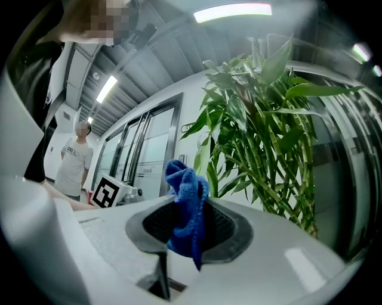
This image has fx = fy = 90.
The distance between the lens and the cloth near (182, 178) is 3.7 in.
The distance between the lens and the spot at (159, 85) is 74.7 in.
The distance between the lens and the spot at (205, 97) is 21.0 in.
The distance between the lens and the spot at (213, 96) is 14.7 in.
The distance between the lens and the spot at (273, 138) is 7.0 in.
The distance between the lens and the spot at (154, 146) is 48.9 in.
